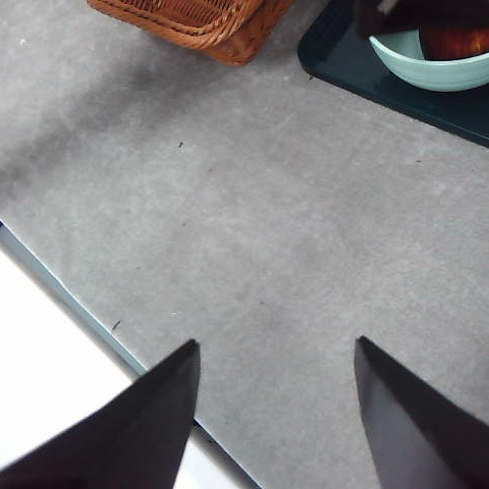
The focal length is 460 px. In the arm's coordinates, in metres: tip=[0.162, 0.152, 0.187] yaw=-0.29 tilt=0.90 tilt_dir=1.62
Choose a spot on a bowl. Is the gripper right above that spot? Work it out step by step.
Bowl: pixel (465, 70)
Where the gripper would land: (385, 416)
Offset right in the image ≈ 0.073 m
Offset up in the image ≈ 0.179 m
Image right, in the arm's axes = (cos(yaw), sin(yaw)) = (cos(-0.29), sin(-0.29)) = (0.958, -0.286)
Image up, in the arm's axes = (-sin(yaw), cos(yaw)) = (0.286, 0.958)
Move = offset right × image right + offset up × image up = 0.073 × (0.958, -0.286) + 0.179 × (0.286, 0.958) = (0.121, 0.151) m
New position = tip + move = (0.162, 0.152) + (0.121, 0.151) = (0.283, 0.303) m
Distance to move = √(0.121² + 0.151²) = 0.193 m
Lined up (within 0.02 m)? 0.193 ≥ 0.02, so no
